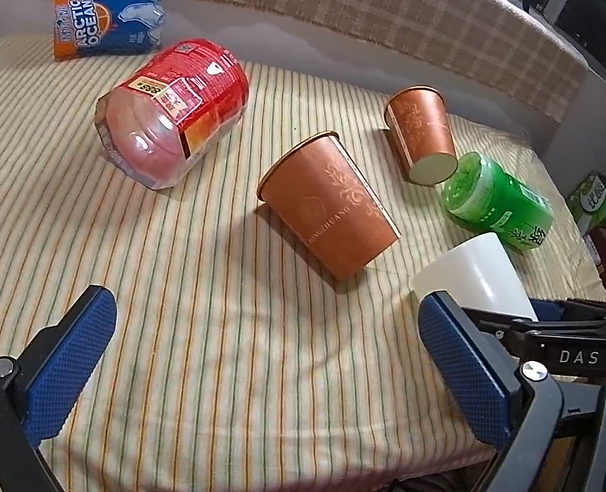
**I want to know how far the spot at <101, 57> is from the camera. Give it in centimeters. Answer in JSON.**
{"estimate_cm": 29.7}

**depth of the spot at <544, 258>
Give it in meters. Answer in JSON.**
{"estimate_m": 0.353}

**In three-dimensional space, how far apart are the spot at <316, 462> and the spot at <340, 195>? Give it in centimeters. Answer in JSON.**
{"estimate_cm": 15.6}

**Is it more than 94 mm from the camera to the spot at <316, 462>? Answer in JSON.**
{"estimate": true}

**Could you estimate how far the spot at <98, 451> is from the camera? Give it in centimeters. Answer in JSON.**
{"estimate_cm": 14.0}

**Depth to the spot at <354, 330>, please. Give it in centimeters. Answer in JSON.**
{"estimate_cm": 23.3}

